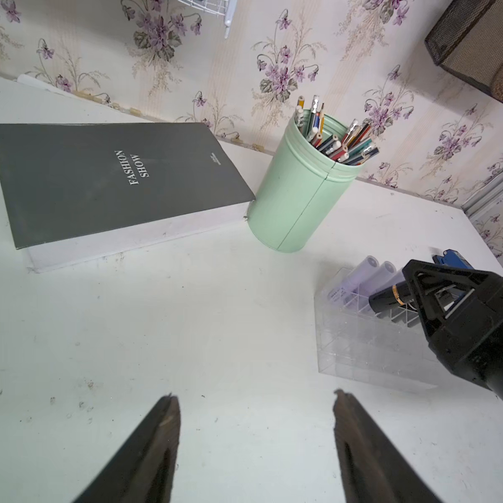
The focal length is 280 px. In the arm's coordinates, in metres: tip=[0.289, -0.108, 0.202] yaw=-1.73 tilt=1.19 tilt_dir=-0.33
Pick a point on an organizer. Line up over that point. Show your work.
Organizer: pixel (374, 350)
Where the gripper would land: (165, 458)
Error right in the image ≈ 0.240 m
Error up in the image ≈ 0.113 m
Image right, in the arm's axes = (cos(yaw), sin(yaw)) = (cos(-1.73), sin(-1.73)) = (-0.159, -0.987)
Image up, in the arm's axes = (-sin(yaw), cos(yaw)) = (0.987, -0.159)
Move = error right × image right + error up × image up = 0.240 × (-0.159, -0.987) + 0.113 × (0.987, -0.159) = (0.073, -0.255) m
New position = tip + move = (0.289, -0.108) + (0.073, -0.255) = (0.362, -0.363) m
Length of the move = √(0.073² + (-0.255)²) = 0.265 m
Already lined up (within 0.02 m)? 0.265 ≥ 0.02, so no
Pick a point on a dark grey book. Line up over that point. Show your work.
Dark grey book: pixel (106, 189)
Where the gripper would land: (165, 458)
Error right in the image ≈ -0.116 m
Error up in the image ≈ 0.226 m
Image right, in the arm's axes = (cos(yaw), sin(yaw)) = (cos(-1.73), sin(-1.73)) = (-0.159, -0.987)
Image up, in the arm's axes = (-sin(yaw), cos(yaw)) = (0.987, -0.159)
Move = error right × image right + error up × image up = -0.116 × (-0.159, -0.987) + 0.226 × (0.987, -0.159) = (0.242, 0.079) m
New position = tip + move = (0.289, -0.108) + (0.242, 0.079) = (0.531, -0.029) m
Length of the move = √(0.242² + 0.079²) = 0.255 m
Already lined up (within 0.02 m)? 0.255 ≥ 0.02, so no
